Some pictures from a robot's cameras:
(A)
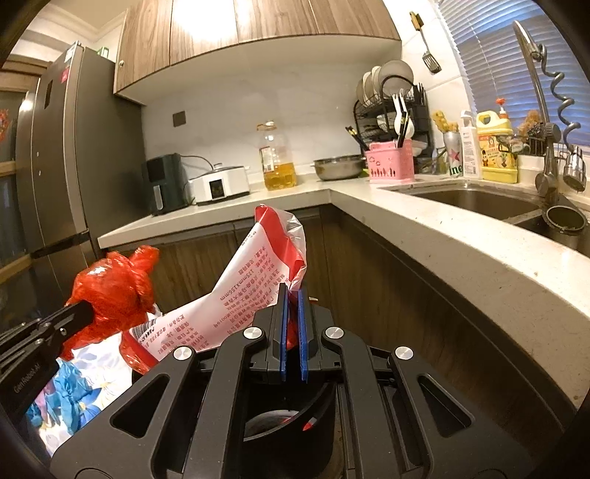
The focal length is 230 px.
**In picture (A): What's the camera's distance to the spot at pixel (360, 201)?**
0.412 metres.

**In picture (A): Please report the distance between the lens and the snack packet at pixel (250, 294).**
0.119 metres.

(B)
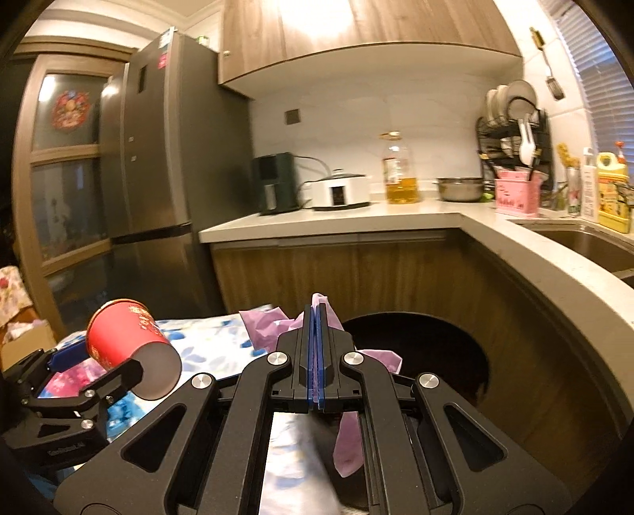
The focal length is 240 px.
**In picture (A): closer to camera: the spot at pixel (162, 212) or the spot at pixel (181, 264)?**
The spot at pixel (181, 264).

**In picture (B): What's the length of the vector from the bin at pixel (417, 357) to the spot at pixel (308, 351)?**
0.313 metres.

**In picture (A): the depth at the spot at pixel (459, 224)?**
0.188 metres.

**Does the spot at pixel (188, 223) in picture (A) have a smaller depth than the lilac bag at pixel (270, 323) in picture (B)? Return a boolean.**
False

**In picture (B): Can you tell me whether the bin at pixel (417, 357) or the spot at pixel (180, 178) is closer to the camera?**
The bin at pixel (417, 357).

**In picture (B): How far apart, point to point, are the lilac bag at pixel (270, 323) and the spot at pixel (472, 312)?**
0.696 metres.

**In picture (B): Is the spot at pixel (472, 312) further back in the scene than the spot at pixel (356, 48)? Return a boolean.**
False

